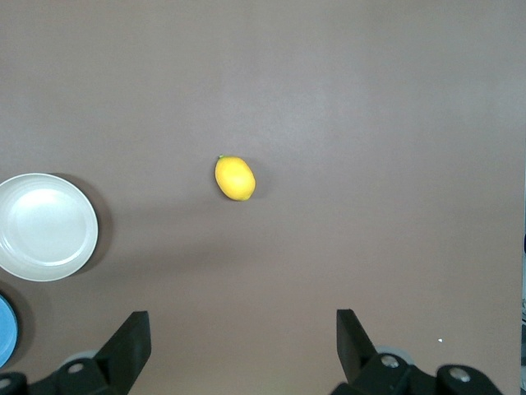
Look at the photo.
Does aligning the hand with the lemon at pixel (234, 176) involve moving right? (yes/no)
No.
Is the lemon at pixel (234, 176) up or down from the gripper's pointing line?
The gripper should go up.
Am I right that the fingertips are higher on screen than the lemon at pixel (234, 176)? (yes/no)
No.
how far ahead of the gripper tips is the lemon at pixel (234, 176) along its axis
Estimated 39 cm.
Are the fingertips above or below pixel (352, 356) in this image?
In the image, the fingertips are above pixel (352, 356).
